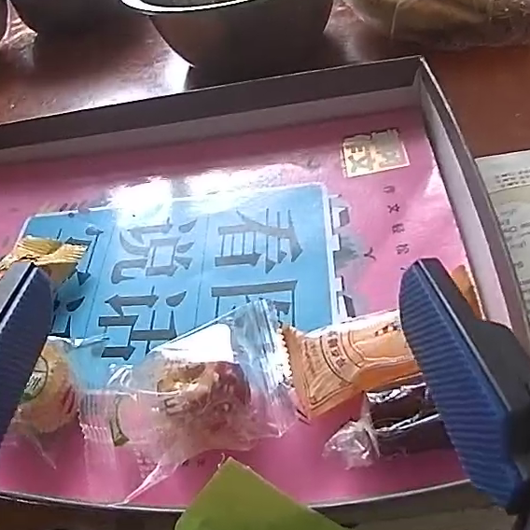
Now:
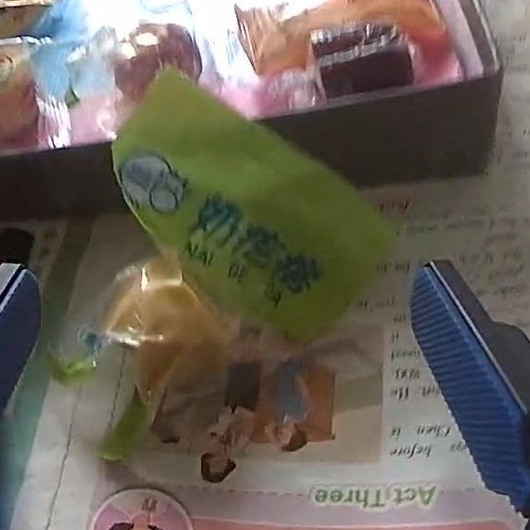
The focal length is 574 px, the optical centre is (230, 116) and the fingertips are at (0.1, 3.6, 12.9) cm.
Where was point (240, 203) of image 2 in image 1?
out of view
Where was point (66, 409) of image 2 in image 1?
out of view
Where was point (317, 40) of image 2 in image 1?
[373, 401]
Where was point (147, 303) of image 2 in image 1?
out of view
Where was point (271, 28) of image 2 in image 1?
[324, 368]
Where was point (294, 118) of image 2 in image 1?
[354, 505]
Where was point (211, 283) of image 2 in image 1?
out of view
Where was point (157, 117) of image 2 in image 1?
[221, 507]
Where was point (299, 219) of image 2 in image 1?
out of view
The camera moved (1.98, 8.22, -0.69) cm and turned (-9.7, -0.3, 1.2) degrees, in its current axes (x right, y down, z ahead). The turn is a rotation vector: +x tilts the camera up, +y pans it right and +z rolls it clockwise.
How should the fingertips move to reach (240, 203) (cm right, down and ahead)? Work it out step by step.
Same point in image 1: out of view, so can't triangulate
Estimated depth ~ 14.1 cm
Right of the camera = (x - centre x) * depth / focal length = (240 - 230) * 14.1 / 574 = 0.2 cm
Down from the camera = (y - centre y) * depth / focal length = (203 - 116) * 14.1 / 574 = 2.1 cm
Offset = (right, down, depth) - fingertips = (0.2, 2.1, 14.1) - (0.1, 3.6, 12.9) = (0.1, -1.5, 1.2) cm
Would closing now pinch that exact spot? no
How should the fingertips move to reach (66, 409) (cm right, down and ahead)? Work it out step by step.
Same point in image 1: out of view, so can't triangulate
Estimated depth ~ 14.4 cm
Right of the camera ~ -4.7 cm
Down from the camera ~ 8.4 cm
Offset = (right, down, depth) - fingertips = (-4.7, 8.4, 14.4) - (0.1, 3.6, 12.9) = (-4.8, 4.8, 1.5) cm
Would closing now pinch that exact spot? no
